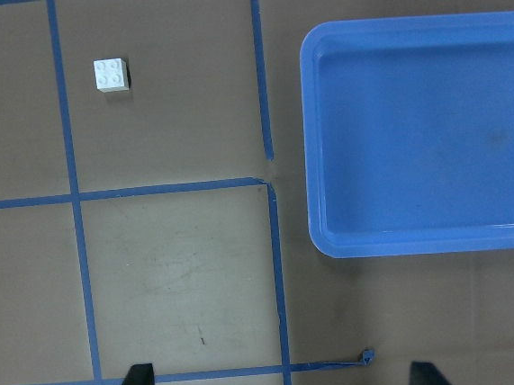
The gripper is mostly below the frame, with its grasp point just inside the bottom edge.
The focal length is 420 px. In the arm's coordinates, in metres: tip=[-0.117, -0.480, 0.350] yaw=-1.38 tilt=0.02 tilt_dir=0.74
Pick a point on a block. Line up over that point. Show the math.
Block: at (110, 69)
Spot straight below the gripper: (265, 239)
Offset right in the picture: about -0.177 m
Offset up in the picture: about 0.202 m
Picture right, in the arm's axes = (cos(yaw), sin(yaw)) = (cos(-1.38), sin(-1.38)) = (0.190, -0.982)
Picture up, in the arm's axes = (-sin(yaw), cos(yaw)) = (0.982, 0.190)
Move = offset right * picture right + offset up * picture up = -0.177 * (0.190, -0.982) + 0.202 * (0.982, 0.190) = (0.165, 0.212) m
New position = tip + move = (-0.117, -0.480) + (0.165, 0.212) = (0.048, -0.268) m
Distance to move = sqrt(0.165^2 + 0.212^2) = 0.269 m
Lined up before moving (within 0.02 m)? 0.269 >= 0.02, so no
